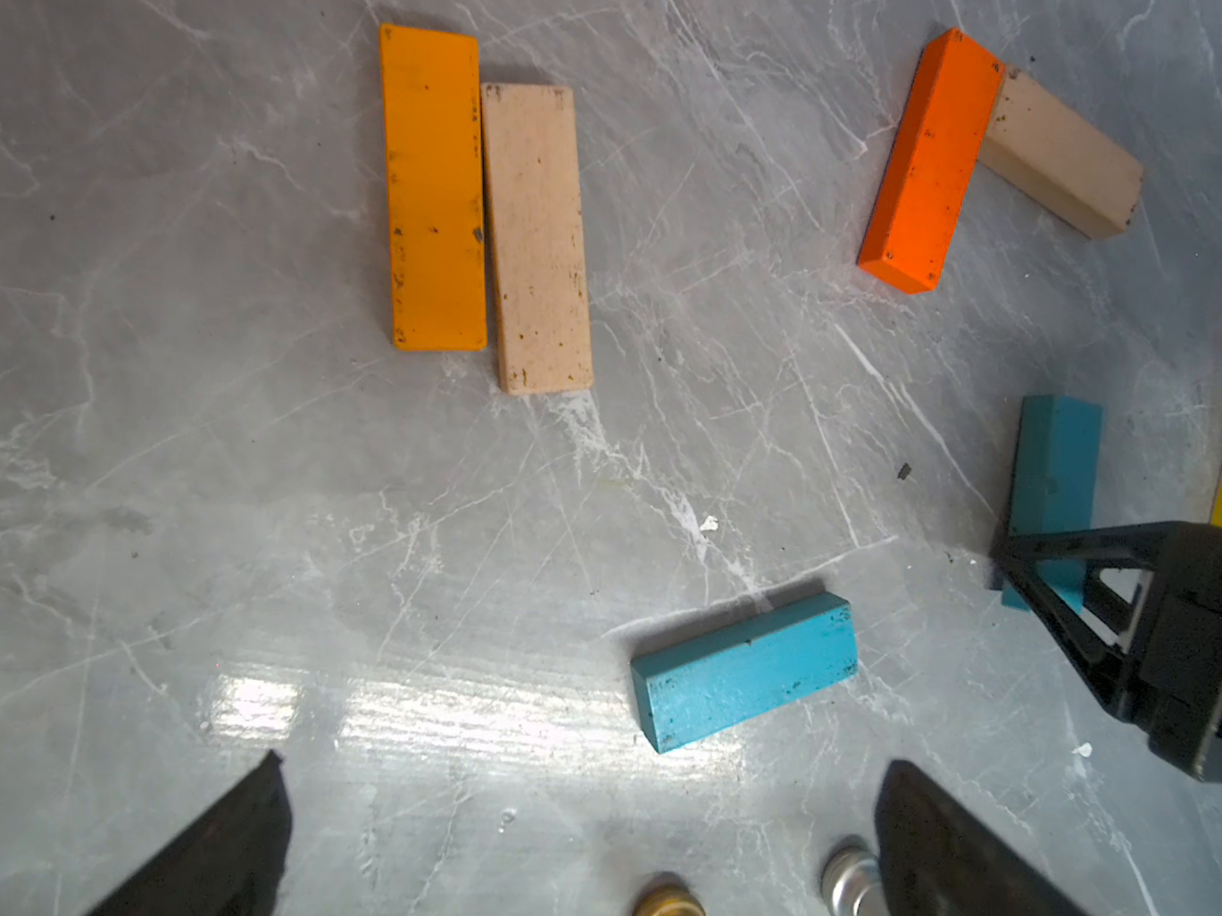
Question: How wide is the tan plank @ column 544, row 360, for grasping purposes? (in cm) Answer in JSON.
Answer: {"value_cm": 2.9}

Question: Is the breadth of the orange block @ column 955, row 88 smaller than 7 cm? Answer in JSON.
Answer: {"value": true}

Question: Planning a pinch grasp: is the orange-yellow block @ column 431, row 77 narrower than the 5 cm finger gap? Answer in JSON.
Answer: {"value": true}

